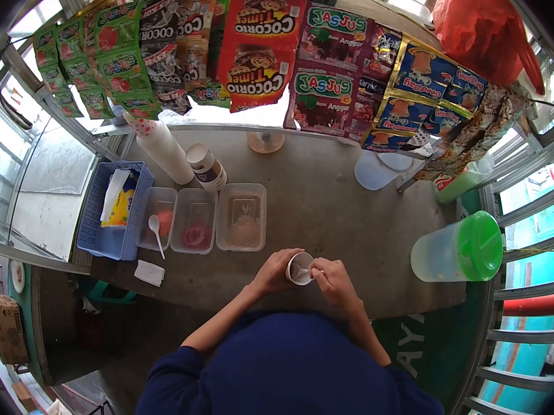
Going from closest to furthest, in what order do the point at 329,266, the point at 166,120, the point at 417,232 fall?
the point at 329,266 < the point at 166,120 < the point at 417,232

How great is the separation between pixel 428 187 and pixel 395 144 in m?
0.45

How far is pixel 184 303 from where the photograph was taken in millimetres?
476

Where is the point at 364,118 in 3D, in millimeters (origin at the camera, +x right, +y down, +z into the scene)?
(125, -128, 269)

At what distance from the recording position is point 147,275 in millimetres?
471

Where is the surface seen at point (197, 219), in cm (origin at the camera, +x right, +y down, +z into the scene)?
(-21.3, 3.2, 54.1)

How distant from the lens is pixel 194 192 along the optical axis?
56.2 centimetres

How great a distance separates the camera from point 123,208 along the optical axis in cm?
48.6

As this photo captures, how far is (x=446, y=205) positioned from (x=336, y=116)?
659mm

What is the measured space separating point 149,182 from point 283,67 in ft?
1.77

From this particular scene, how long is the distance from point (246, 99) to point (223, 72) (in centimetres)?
3.7

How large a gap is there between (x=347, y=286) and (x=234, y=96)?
1.148 ft

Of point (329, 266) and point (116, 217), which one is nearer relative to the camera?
point (329, 266)

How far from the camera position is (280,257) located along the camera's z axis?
0.43 metres

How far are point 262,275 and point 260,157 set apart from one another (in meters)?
0.34

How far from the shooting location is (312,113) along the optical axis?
0.688 ft

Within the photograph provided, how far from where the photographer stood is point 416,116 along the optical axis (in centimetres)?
23.7

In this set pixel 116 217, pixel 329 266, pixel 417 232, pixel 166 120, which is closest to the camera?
pixel 329 266

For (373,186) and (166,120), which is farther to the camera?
(373,186)

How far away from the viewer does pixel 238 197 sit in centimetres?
56.6

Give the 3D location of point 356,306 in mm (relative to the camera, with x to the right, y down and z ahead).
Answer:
(143, 177, 334)

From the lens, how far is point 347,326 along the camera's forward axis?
1.004 feet

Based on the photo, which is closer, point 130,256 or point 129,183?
point 130,256
